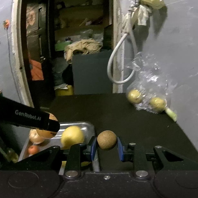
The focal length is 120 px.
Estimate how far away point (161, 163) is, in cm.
6.8
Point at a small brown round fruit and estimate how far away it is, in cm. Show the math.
Location: (106, 140)
Edges: (107, 130), (107, 150)
Apparent span = 150 − 130 = 20 px
Real span ≈ 2.4 cm
Depth = focal length × real span ÷ apparent span = 120 × 2.4 ÷ 20 = 14.4 cm
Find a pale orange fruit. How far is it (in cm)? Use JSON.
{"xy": [36, 138], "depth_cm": 27.7}
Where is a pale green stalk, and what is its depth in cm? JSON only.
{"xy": [172, 113], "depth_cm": 39.7}
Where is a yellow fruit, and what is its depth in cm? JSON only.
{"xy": [72, 136], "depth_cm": 26.7}
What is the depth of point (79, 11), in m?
1.39
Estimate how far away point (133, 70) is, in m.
0.69
